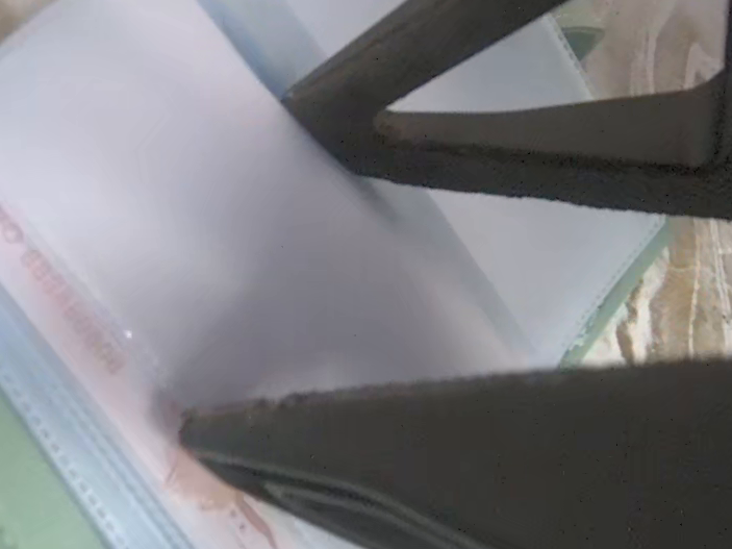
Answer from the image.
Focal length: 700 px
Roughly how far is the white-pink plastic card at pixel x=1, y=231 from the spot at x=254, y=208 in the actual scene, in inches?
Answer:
around 1.6 inches
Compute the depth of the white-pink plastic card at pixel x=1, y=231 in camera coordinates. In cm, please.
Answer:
around 9.5 centimetres
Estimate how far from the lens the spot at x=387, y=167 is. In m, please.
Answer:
around 0.125 metres
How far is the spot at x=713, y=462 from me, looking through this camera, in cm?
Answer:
around 5.1 centimetres
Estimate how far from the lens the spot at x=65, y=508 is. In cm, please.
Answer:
around 9.1 centimetres
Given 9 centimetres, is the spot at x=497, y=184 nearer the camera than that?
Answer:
nope
